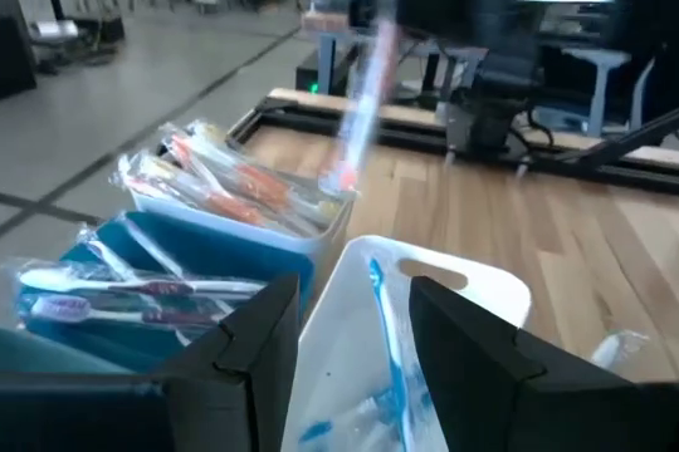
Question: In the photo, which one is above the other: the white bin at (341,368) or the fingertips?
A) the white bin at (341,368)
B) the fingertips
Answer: B)

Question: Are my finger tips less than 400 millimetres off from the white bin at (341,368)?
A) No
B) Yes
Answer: B)

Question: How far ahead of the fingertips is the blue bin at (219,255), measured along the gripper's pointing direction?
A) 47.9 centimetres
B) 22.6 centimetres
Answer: B)

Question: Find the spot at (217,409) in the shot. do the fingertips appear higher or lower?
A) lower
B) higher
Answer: B)

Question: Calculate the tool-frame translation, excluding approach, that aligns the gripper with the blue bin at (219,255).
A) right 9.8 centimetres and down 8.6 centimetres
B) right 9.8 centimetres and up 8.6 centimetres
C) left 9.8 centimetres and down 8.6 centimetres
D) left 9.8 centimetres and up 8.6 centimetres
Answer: C)

